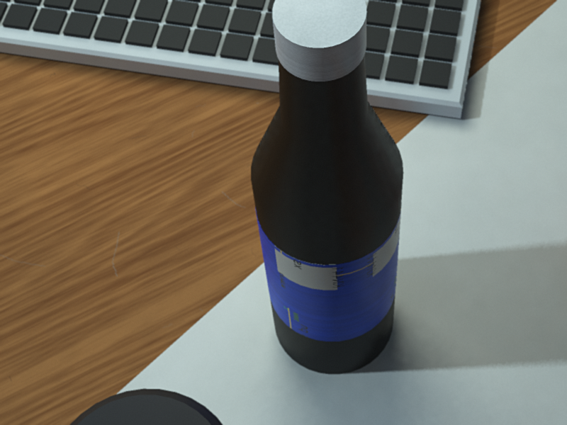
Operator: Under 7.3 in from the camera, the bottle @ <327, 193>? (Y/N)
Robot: N
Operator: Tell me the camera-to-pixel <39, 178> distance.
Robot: 23.3 in
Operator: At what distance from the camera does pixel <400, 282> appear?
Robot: 21.5 in
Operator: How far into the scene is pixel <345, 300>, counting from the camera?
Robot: 17.8 in
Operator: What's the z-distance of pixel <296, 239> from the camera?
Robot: 16.2 in
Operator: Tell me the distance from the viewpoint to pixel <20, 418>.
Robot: 20.5 in
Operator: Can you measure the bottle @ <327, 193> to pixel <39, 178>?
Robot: 9.9 in
